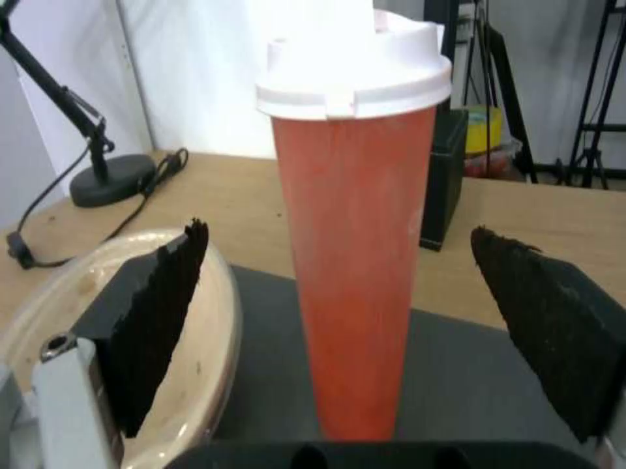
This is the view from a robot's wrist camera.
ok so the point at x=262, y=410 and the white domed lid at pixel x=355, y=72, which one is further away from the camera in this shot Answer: the point at x=262, y=410
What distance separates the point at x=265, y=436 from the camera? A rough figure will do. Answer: 22 centimeters
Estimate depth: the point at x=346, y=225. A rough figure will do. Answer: 13 centimeters
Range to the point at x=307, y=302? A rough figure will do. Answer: 16 centimeters
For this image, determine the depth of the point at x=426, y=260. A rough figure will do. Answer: 36 centimeters
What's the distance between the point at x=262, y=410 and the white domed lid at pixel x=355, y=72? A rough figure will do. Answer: 19 centimeters
